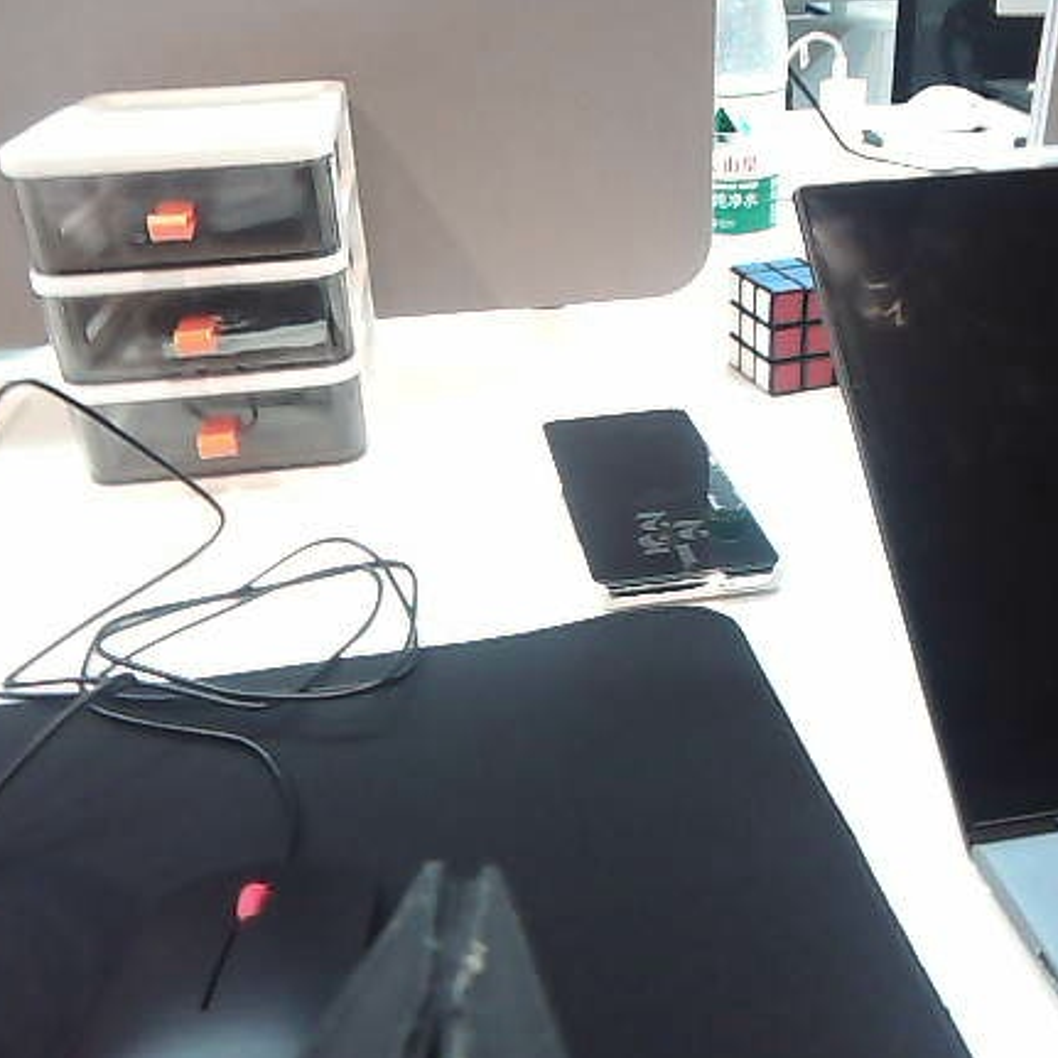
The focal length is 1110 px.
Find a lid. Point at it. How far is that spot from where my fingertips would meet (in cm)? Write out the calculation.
Where the fingertips would meet: at (464, 914), depth ≈ 9.6 cm
Lid: at (268, 121), depth ≈ 49.9 cm
Forward = object depth - fingertip depth = 49.9 - 9.6 = 40.3 cm
Right of the fingertips ≈ -12.5 cm
Down from the fingertips ≈ -19.7 cm
Distance = √(forward² + right² + down²) = √(40.3² + (-12.5)² + (-19.7)²) = 46.6 cm
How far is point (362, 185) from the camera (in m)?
0.63
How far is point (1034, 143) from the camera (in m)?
0.67
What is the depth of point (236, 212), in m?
0.47
